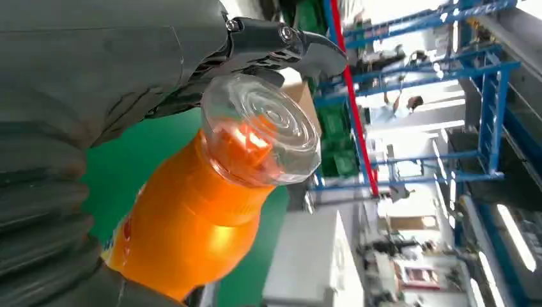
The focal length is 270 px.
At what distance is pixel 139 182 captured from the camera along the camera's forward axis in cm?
41.0

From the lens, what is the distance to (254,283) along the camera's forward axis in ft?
2.19

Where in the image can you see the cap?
(265, 131)

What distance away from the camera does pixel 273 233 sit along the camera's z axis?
0.81m

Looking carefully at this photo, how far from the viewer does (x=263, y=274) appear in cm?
71.5
